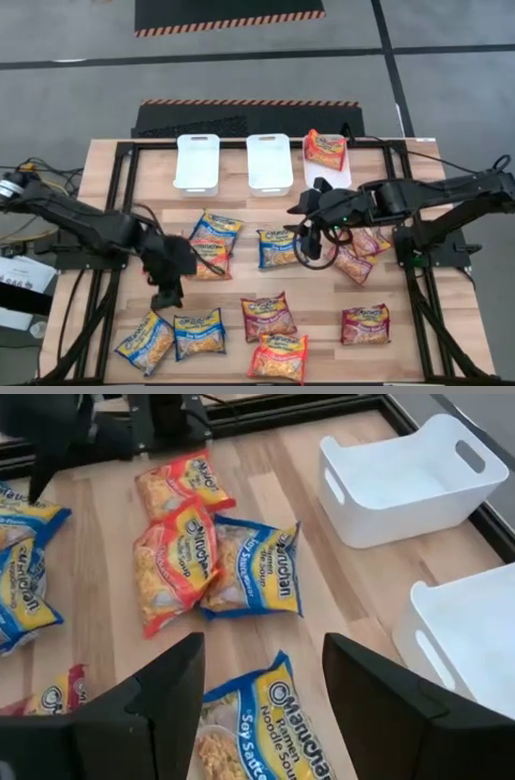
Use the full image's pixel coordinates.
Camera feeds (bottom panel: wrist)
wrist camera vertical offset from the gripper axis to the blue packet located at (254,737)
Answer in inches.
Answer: Around 6.6 inches down, I think.
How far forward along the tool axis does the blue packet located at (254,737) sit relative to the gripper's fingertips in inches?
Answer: Around 5.4 inches to go.
